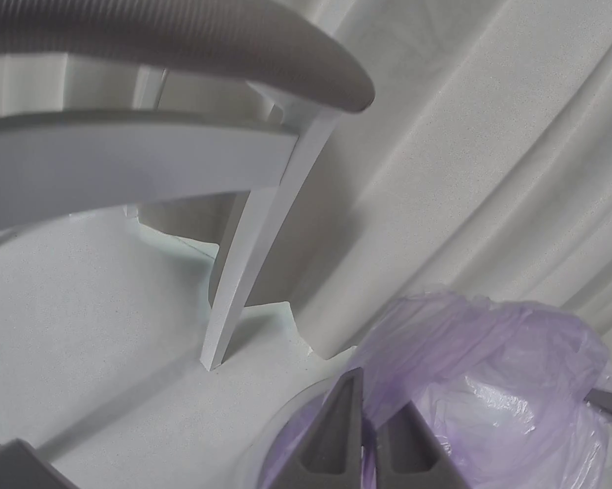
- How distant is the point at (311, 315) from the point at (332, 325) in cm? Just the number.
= 4.9
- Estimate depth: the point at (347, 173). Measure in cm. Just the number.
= 33.5
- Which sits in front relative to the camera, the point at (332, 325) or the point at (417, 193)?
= point at (417, 193)
